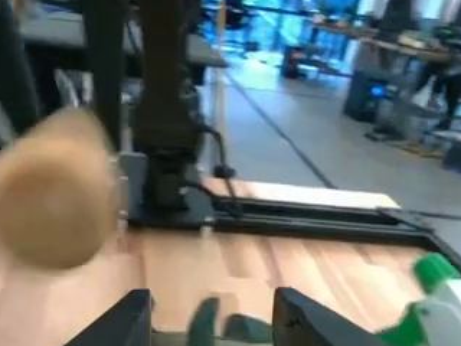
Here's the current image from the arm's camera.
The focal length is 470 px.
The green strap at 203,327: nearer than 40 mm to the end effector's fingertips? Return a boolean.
False
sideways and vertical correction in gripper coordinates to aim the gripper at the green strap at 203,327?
Right: 3 mm, then down: 51 mm
